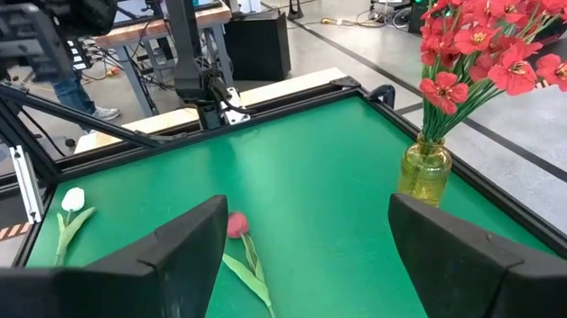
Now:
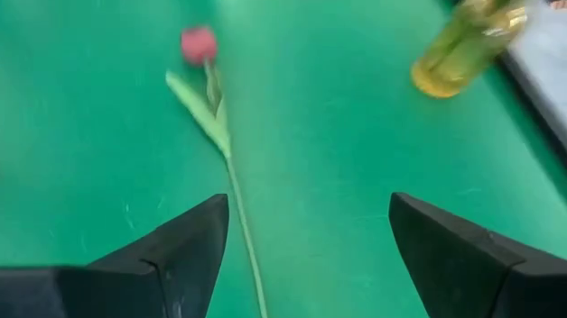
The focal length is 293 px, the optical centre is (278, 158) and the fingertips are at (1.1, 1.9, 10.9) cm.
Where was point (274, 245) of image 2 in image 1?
out of view
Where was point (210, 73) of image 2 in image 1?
[246, 241]
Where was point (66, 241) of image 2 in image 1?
out of view
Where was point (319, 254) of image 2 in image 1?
out of view
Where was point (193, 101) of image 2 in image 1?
[238, 265]
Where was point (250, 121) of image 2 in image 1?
[281, 272]
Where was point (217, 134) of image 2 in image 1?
[258, 289]
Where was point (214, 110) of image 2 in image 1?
[253, 269]
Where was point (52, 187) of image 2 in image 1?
out of view
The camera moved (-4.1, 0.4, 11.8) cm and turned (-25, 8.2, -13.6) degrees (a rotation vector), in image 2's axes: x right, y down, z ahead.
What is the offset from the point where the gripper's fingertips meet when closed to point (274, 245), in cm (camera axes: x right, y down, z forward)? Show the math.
In image 1: out of view, so can't triangulate
Estimated depth ~ 25.8 cm
Right of the camera = (x - centre x) * depth / focal length = (274 - 278) * 25.8 / 293 = -0.4 cm
Down from the camera = (y - centre y) * depth / focal length = (245 - 158) * 25.8 / 293 = 7.7 cm
Offset = (right, down, depth) - fingertips = (-0.4, 7.7, 25.8) - (1.1, 1.9, 10.9) = (-1.5, 5.8, 14.9) cm
Is that point where the fingertips would close? no
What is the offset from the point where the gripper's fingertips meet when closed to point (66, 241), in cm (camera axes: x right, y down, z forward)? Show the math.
In image 1: out of view, so can't triangulate
Estimated depth ~ 23.7 cm
Right of the camera ~ -17.4 cm
Down from the camera ~ 6.9 cm
Offset = (right, down, depth) - fingertips = (-17.4, 6.9, 23.7) - (1.1, 1.9, 10.9) = (-18.5, 5.0, 12.8) cm
Is that point where the fingertips would close? no
